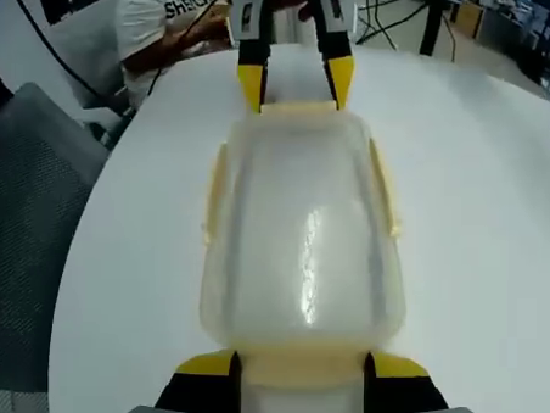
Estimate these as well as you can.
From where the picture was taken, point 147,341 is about 152 mm away.
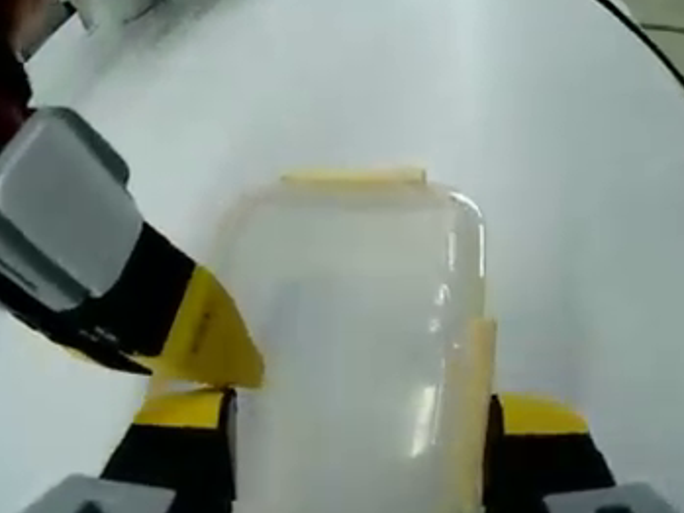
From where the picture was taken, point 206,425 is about 87 mm away.
